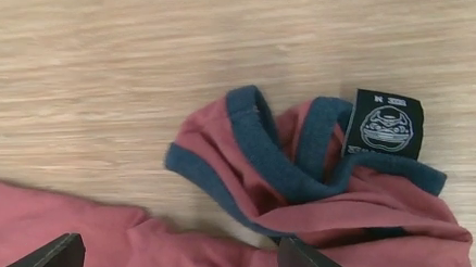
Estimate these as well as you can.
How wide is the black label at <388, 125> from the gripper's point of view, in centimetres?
3.7 centimetres
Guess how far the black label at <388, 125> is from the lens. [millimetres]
220 millimetres
